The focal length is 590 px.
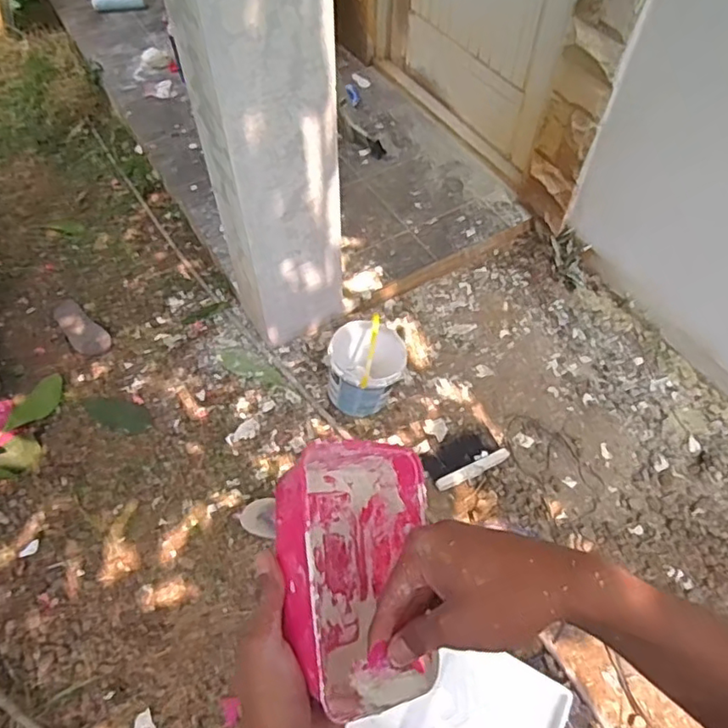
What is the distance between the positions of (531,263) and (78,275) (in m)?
1.462

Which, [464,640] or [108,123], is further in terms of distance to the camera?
[108,123]

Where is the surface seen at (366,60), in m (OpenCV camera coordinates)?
(0.009, -1.236, 2.397)

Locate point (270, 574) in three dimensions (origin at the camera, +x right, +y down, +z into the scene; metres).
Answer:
(-0.064, 0.143, 0.400)

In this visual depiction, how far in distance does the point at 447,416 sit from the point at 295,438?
1.402 feet

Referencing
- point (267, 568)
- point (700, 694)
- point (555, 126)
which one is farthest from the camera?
point (555, 126)

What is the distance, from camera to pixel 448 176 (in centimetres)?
205.6

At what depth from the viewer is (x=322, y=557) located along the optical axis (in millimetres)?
436

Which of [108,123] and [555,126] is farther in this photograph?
[108,123]

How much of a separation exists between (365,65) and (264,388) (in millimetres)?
1500

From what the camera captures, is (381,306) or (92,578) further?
(381,306)

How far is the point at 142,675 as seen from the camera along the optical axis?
4.091 ft

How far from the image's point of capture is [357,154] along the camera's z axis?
83.47 inches

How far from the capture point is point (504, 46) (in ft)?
6.052

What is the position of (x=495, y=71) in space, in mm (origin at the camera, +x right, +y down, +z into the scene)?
(432, -963, 1938)

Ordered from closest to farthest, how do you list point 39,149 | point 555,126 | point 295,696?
point 295,696
point 555,126
point 39,149

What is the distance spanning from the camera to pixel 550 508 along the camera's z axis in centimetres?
149.4

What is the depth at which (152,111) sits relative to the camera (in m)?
2.207

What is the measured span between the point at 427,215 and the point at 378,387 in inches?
30.17

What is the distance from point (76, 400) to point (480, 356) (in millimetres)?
1160

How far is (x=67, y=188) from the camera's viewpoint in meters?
2.107

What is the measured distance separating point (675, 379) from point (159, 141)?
1.903 metres

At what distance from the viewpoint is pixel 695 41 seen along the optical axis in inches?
51.35
